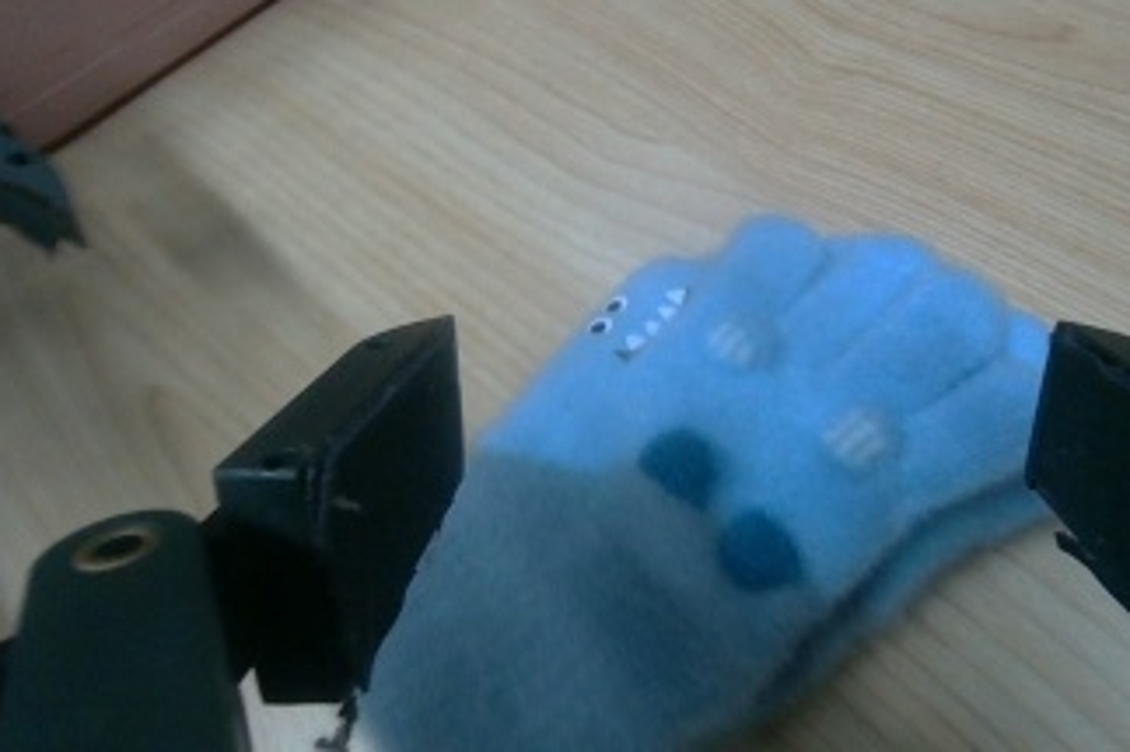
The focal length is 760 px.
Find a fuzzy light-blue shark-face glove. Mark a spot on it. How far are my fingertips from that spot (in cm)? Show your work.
Where the fingertips would meet: pixel (730, 376), depth ≈ 11.2 cm
Fuzzy light-blue shark-face glove: pixel (746, 463), depth ≈ 12.6 cm
Ahead = object depth − fingertip depth = 12.6 − 11.2 = 1.4 cm
Right of the fingertips ≈ 0.4 cm
Down from the fingertips ≈ 1.5 cm
Distance = √(ahead² + right² + down²) = √(1.4² + 0.4² + 1.5²) = 2.1 cm
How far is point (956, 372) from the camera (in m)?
0.138
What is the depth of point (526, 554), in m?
0.122
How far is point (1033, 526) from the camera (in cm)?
14.0
